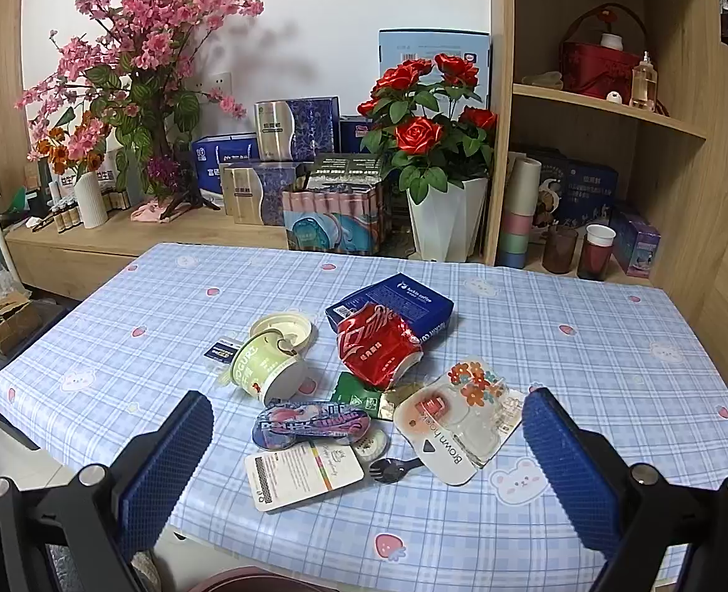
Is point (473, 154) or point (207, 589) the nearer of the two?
point (207, 589)

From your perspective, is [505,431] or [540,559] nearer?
[540,559]

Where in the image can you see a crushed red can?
(378, 347)

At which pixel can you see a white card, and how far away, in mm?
[303,472], 351 mm

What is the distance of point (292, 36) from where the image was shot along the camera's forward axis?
910 mm

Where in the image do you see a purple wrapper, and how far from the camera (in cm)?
(312, 422), 39.5 cm

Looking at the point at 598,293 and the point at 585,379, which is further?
the point at 598,293

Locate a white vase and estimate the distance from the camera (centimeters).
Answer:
(444,212), 72.5 centimeters

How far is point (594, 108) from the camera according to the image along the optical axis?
2.553 ft

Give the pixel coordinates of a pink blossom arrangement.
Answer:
[143, 42]

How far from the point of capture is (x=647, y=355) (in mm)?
490

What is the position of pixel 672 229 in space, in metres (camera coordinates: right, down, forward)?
(0.665, -0.138, 0.628)

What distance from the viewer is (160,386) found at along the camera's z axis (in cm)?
47.0

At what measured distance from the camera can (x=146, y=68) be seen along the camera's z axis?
840mm

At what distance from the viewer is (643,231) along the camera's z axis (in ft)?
2.292

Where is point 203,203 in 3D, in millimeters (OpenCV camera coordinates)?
(-531, -302, 1173)

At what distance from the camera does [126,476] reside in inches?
2.62

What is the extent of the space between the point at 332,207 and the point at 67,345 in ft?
1.918

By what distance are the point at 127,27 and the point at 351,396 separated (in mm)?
1120

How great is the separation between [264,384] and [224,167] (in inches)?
31.34

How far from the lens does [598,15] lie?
58.7cm

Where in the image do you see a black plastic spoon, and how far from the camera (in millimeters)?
[394, 466], 373 millimeters

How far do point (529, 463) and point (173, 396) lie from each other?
446 millimetres
